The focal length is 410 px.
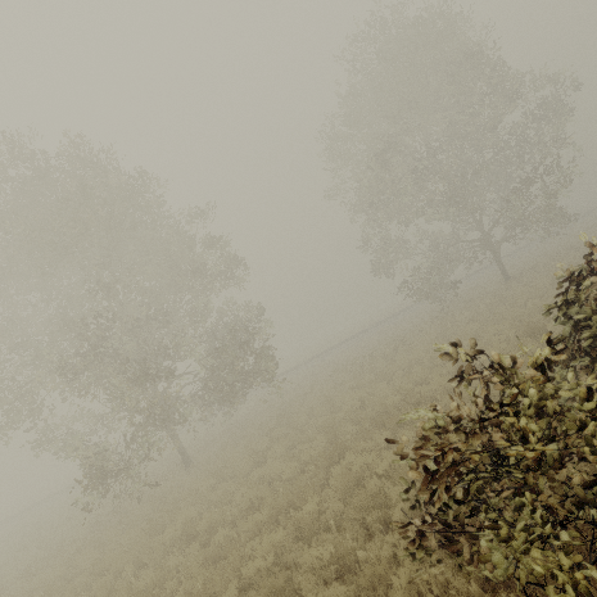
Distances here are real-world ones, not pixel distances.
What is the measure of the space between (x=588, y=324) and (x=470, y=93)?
24.9 metres

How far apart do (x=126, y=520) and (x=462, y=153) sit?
79.8ft

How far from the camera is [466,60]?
66.2 ft

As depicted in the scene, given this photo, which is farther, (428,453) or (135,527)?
(135,527)

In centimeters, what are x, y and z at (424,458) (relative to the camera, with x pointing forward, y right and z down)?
(318, 93, 117)

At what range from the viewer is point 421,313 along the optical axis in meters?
33.4

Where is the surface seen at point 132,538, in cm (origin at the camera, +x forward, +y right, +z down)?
(1365, -532, 762)

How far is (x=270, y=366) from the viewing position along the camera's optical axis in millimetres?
19688

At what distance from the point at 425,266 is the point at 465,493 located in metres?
25.7

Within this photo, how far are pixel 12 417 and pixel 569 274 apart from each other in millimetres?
21327

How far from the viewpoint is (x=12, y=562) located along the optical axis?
18849 mm

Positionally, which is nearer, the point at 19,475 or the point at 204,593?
the point at 204,593

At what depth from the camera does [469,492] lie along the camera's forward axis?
3.80m

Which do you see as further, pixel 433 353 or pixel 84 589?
pixel 433 353

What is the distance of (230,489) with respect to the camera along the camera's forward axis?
13.6 metres

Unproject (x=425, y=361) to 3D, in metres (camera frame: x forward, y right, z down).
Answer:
(17.63, 5.30, 2.55)

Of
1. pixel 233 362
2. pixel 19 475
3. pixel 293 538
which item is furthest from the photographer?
pixel 19 475

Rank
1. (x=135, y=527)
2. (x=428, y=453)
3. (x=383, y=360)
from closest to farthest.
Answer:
(x=428, y=453) < (x=135, y=527) < (x=383, y=360)

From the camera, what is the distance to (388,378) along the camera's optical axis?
17611mm

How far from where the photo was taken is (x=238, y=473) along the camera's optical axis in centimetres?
1458

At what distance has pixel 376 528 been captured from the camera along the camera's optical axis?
7.60 meters

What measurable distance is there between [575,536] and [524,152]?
27779 millimetres
